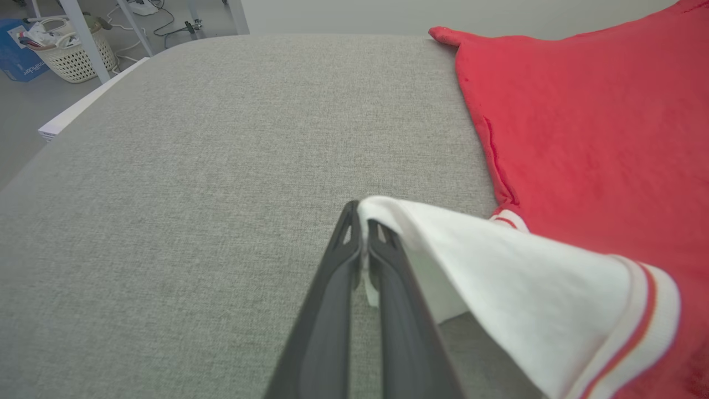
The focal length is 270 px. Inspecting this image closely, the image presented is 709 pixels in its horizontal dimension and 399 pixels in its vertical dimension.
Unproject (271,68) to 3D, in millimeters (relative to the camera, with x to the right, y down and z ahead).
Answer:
(-83, -123, 270)

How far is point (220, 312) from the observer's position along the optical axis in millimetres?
131

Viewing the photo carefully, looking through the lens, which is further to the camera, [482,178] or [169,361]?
[482,178]

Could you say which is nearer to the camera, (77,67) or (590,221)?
(590,221)

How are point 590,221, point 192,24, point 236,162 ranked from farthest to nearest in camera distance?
point 192,24
point 236,162
point 590,221

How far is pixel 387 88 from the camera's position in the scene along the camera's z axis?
23.7 cm

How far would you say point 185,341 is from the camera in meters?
0.124

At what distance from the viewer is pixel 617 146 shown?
188 mm

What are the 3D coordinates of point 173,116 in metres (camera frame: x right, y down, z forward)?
(-0.155, -0.064, 0.228)

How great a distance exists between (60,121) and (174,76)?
0.549m

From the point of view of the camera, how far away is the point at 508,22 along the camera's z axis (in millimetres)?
499

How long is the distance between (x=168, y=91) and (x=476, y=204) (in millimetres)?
290

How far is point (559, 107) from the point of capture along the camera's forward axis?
215 millimetres

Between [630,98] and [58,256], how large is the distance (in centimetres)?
42.8

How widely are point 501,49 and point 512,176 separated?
6.69 inches

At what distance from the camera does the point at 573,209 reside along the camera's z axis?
6.11 inches

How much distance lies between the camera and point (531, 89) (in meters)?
0.229
